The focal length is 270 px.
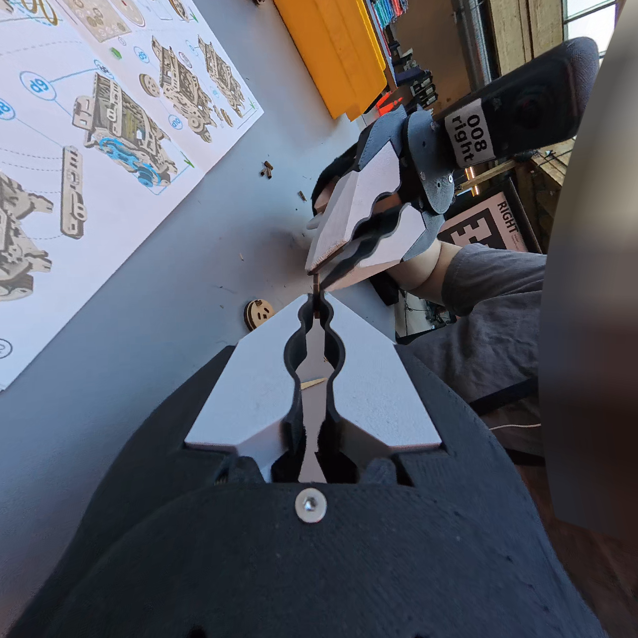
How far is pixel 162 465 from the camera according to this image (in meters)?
0.061

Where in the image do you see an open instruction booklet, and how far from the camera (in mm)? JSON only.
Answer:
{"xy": [103, 155], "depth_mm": 122}

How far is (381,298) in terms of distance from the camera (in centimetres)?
43.1

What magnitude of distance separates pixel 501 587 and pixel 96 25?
0.257 m

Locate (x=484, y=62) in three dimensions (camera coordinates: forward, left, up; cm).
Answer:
(493.6, -304.8, 472.1)

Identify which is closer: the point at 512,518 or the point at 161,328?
the point at 512,518

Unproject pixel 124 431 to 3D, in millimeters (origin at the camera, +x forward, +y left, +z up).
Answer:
(104, 75, -43)

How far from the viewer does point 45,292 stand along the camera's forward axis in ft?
0.312

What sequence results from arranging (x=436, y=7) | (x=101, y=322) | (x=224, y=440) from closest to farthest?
(x=224, y=440) < (x=101, y=322) < (x=436, y=7)

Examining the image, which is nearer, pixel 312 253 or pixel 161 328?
pixel 161 328

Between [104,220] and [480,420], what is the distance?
0.524ft

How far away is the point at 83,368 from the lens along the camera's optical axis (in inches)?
3.88

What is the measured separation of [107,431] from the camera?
0.099 meters

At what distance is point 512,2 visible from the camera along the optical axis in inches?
174.23

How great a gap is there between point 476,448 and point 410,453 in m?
0.016

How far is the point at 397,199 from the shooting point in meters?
0.205

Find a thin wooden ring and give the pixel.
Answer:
(316, 286)

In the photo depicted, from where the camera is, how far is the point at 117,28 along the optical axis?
0.146 m

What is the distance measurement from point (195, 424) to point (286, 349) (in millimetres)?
36
